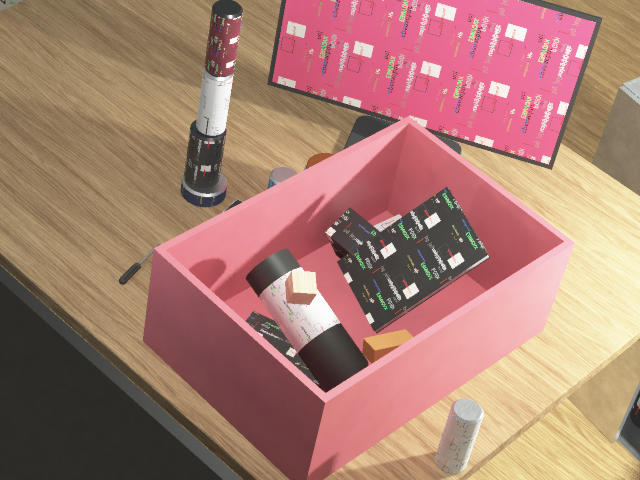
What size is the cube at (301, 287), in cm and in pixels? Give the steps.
Real size ≈ 5.3 cm
Edges: (301, 271), (301, 303)
Size in pixels = 303 - 271 = 32 px
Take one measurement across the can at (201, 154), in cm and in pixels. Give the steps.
Real size ≈ 6.3 cm
Edges: (187, 152), (222, 157)
Size in pixels = √((222 - 187)² + (157 - 152)²) = 35 px
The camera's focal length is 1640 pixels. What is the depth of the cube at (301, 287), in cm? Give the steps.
Depth = focal length × real size / size in pixels = 1640 × 5.3 / 32 = 271.6 cm
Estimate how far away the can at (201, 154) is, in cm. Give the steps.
Depth = focal length × real size / size in pixels = 1640 × 6.3 / 35 = 295.2 cm
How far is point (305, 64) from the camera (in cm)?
314.4
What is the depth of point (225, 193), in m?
3.047
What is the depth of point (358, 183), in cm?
295.9
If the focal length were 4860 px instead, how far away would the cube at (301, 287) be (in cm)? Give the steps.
Depth = focal length × real size / size in pixels = 4860 × 5.3 / 32 = 804.9 cm
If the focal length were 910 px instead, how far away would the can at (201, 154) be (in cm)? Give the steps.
Depth = focal length × real size / size in pixels = 910 × 6.3 / 35 = 163.8 cm
